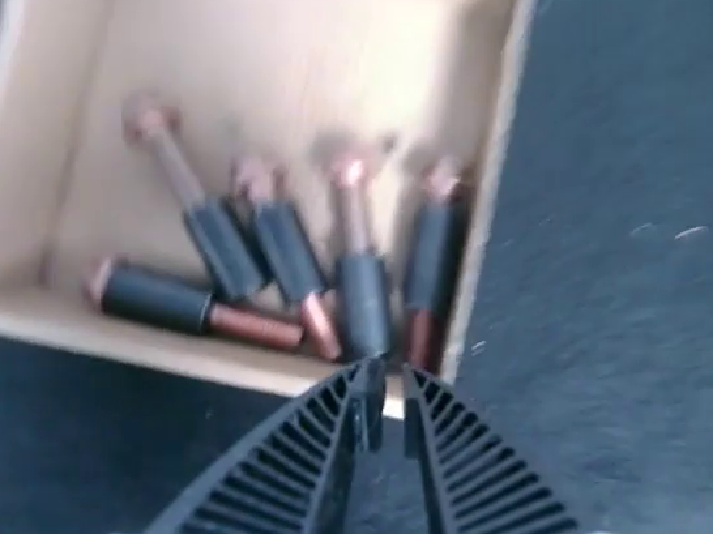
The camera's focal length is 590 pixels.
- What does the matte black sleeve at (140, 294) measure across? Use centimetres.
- 1.7 centimetres.
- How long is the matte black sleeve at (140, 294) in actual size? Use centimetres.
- 3.5 centimetres.
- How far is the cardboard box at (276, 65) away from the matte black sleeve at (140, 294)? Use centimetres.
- 9.4 centimetres.
